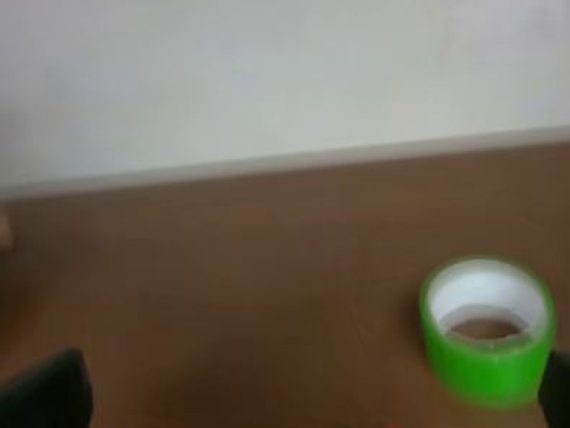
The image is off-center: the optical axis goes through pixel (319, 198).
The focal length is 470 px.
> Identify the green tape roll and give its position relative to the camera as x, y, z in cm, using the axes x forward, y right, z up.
(37.7, 12.9, -7.2)
